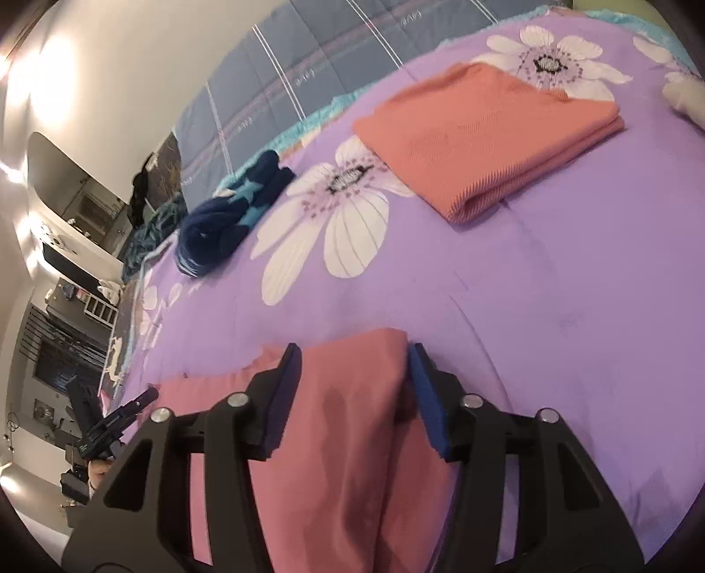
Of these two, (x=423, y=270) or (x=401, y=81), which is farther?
(x=401, y=81)

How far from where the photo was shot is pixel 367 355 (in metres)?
0.12

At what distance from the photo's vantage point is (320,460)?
0.354ft

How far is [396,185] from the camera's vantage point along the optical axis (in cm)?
20.1

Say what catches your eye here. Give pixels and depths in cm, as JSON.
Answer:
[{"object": "folded orange cloth", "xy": [485, 132], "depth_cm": 16.3}, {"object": "purple flower bedspread", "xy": [551, 287], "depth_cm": 9.3}, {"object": "pink cloth", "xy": [353, 423], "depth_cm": 10.7}]

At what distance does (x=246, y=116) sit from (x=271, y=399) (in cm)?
92.4

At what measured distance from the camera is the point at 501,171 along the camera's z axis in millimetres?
128

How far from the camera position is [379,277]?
15.8cm

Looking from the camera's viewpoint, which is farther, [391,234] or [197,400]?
[197,400]

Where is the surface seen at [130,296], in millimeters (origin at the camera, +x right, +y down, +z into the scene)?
(-883, 74, 807)

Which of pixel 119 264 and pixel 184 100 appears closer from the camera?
pixel 184 100

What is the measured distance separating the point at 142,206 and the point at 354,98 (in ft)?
4.37

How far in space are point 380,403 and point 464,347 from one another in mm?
43

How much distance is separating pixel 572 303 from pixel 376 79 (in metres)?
0.74

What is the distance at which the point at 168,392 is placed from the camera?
0.934 feet

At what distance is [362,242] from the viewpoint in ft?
0.59

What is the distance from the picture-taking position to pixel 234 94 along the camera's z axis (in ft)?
2.36

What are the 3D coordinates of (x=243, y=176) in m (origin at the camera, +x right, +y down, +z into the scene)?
(-0.167, -0.156, 0.372)
